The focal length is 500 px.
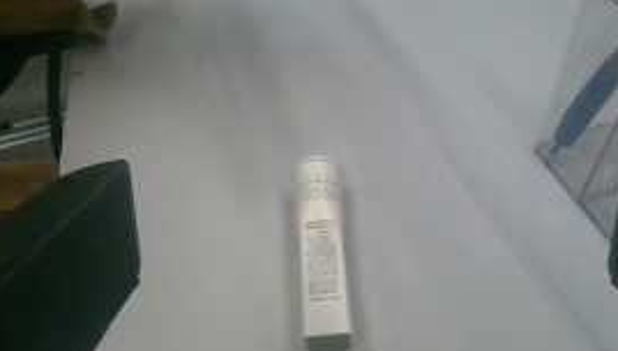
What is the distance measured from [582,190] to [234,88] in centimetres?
21.3

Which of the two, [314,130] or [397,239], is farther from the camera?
[314,130]

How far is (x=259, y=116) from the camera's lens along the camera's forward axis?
1.017 feet

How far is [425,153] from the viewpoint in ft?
0.920

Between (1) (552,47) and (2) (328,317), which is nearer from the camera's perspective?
(2) (328,317)

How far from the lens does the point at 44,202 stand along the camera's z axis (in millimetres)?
73

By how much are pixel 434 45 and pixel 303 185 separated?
17.0cm

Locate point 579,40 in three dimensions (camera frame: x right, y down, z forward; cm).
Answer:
(12.0, -6.0, 21.6)

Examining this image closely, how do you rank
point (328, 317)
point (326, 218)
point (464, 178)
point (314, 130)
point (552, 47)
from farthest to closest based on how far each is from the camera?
1. point (552, 47)
2. point (314, 130)
3. point (464, 178)
4. point (326, 218)
5. point (328, 317)

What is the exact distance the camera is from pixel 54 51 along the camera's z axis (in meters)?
0.364

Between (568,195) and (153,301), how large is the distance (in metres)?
0.210

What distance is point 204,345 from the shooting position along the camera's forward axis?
0.218m

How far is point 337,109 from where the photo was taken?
12.18 inches

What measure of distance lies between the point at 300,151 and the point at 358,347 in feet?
0.383

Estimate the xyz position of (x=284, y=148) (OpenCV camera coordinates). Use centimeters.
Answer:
(-1.4, -1.6, 29.0)

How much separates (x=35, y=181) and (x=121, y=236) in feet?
0.943

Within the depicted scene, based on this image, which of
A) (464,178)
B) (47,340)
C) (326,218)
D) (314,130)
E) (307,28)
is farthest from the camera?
(307,28)

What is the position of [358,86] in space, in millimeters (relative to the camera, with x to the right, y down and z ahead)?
(32, -58, 322)

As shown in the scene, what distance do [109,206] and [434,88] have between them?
0.269 metres

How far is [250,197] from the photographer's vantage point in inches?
10.58

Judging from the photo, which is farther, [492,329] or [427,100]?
[427,100]

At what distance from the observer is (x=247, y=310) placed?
0.743ft

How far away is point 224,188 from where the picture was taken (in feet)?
0.898
